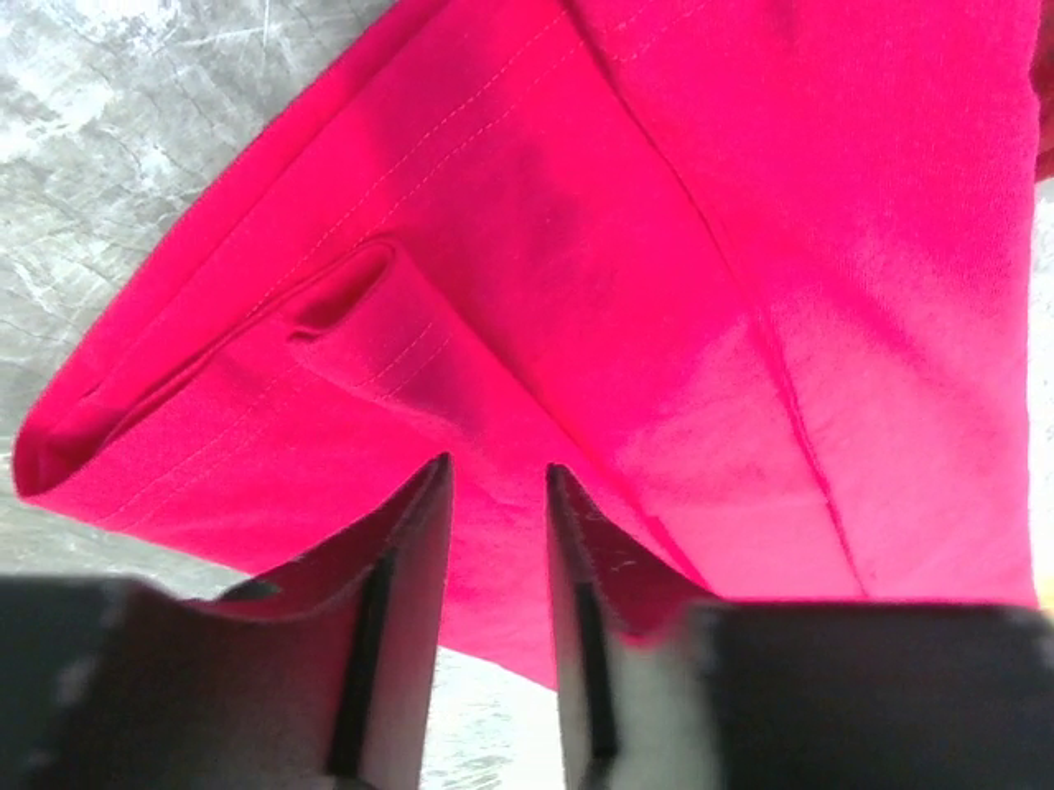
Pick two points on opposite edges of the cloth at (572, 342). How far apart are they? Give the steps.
True span ≈ 26.8 cm
Opposite edges: (83, 342), (1025, 342)
Span in pixels = 1025 - 83 = 942 px
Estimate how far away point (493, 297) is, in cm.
15.7
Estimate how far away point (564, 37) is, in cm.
12.0
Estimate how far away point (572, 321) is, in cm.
16.8
